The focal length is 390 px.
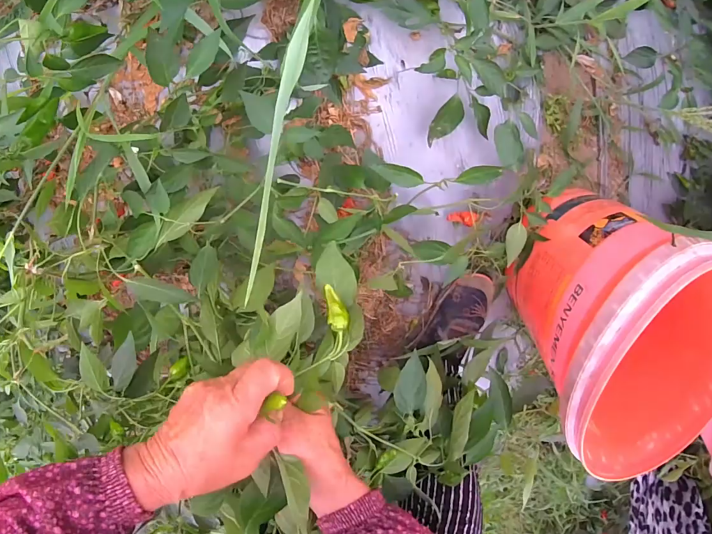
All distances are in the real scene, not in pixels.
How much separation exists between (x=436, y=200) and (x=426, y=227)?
49 millimetres

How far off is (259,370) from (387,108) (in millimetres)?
403

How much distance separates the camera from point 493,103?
0.507 meters

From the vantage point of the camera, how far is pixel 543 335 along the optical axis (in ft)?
1.608

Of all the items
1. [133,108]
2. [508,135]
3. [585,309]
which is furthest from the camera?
[133,108]

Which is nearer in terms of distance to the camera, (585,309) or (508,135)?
(585,309)

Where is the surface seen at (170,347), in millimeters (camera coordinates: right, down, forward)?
(-197, 86, 380)

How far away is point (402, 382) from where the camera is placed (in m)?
0.415

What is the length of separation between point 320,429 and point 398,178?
0.782 feet

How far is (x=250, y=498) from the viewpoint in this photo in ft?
0.980

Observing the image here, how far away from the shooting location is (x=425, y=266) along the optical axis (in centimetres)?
61.7

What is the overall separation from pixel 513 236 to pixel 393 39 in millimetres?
295

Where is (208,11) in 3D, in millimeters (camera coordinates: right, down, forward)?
(-179, -363, 436)

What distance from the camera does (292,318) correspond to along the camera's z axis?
1.007ft

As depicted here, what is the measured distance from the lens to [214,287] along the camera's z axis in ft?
1.306

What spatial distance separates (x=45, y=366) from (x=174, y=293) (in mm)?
136

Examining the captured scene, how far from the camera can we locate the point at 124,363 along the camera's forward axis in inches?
12.38

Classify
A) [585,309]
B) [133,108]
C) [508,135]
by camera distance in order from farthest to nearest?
[133,108]
[508,135]
[585,309]

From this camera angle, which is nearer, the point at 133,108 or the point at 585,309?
the point at 585,309

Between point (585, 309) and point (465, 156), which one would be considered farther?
point (465, 156)

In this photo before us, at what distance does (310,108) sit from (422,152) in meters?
0.168

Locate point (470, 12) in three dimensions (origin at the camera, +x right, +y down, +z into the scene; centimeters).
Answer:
(13.4, -25.6, 32.8)

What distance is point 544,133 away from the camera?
0.563 meters
